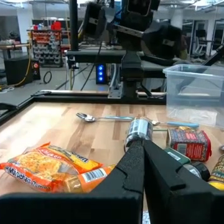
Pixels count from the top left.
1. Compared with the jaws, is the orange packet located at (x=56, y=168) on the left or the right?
left
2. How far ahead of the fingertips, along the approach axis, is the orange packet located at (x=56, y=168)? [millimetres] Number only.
180
